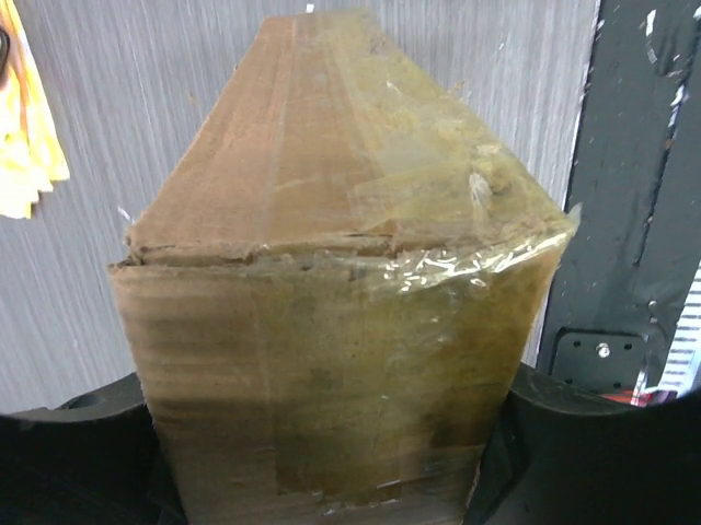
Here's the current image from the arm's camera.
Point (466, 228) closer than 6 in to the lens?

yes

I need to know which is nearer the camera, point (222, 413) or point (675, 368).

point (222, 413)

Checking: how far is point (37, 91) from point (12, 137)? A rough figure will do.

2 in

Tell me whether point (44, 335) is closer to the camera than point (12, 137).

no

Give the depth of point (37, 91) relative to the camera. A rough figure will do.

14 in

How far is point (137, 124) from where the picture was taken? A rough figure will do.

14 in

